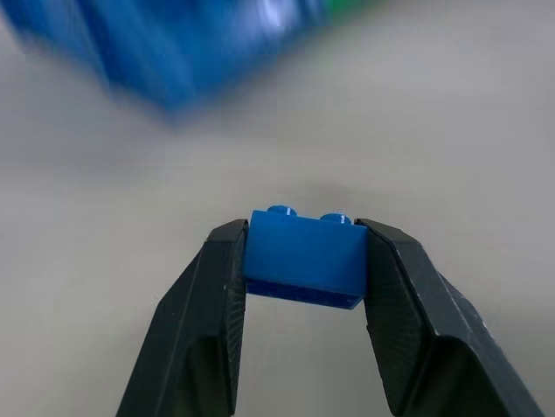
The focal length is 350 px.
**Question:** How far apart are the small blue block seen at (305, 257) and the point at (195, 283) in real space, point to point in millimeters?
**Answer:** 30

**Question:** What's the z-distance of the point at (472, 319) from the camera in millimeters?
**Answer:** 62

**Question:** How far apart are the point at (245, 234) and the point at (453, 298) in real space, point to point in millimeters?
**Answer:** 50

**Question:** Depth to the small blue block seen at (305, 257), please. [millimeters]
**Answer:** 88

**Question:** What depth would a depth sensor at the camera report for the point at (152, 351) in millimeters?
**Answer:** 60

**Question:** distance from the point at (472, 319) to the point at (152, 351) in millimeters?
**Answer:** 58

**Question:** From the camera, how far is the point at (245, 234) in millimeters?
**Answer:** 90

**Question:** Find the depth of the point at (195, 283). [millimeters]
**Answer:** 70

